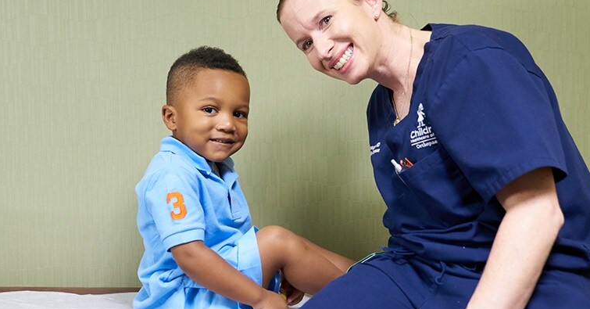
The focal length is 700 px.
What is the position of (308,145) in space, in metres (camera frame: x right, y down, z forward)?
(0.03, -0.02, 1.83)

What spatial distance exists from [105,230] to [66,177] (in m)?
0.17

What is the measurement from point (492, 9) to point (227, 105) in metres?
0.83

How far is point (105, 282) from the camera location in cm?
183

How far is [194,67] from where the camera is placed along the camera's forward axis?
1.47 metres

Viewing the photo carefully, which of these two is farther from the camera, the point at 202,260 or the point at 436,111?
the point at 202,260

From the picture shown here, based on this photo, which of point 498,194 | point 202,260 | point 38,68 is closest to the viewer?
point 498,194

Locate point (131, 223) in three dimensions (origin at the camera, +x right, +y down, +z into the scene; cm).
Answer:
(-43, 18, 181)

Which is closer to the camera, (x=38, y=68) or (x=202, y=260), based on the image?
(x=202, y=260)

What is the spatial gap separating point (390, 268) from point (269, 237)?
0.30m

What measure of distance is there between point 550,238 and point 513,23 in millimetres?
1069

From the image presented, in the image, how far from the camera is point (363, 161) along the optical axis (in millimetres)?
1840

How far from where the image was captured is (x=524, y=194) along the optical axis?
921 mm

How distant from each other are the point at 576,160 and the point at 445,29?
0.95 feet

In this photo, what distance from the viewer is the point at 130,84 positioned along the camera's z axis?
1783mm

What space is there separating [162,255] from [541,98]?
792 millimetres

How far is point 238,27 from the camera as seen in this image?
1804mm

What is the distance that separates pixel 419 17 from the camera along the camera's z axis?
6.01ft

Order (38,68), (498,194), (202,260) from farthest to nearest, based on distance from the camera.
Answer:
(38,68)
(202,260)
(498,194)

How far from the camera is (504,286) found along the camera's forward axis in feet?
2.97

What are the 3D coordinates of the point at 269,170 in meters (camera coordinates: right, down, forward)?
(-0.07, 0.04, 1.83)

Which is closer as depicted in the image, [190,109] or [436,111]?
[436,111]

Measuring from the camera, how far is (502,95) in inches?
36.6
